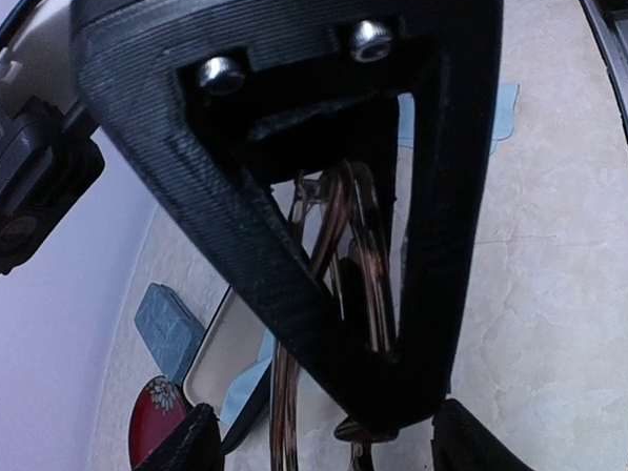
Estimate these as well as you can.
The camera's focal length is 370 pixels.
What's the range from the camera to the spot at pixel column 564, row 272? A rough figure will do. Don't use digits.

nineteen centimetres

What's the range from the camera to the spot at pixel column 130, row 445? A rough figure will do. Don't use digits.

thirty-nine centimetres

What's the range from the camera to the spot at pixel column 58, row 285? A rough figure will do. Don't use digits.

fifty-four centimetres

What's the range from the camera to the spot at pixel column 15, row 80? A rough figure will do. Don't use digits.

six centimetres

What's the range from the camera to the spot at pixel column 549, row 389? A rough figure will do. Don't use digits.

seventeen centimetres

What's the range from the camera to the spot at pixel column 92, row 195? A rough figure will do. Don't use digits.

sixty centimetres

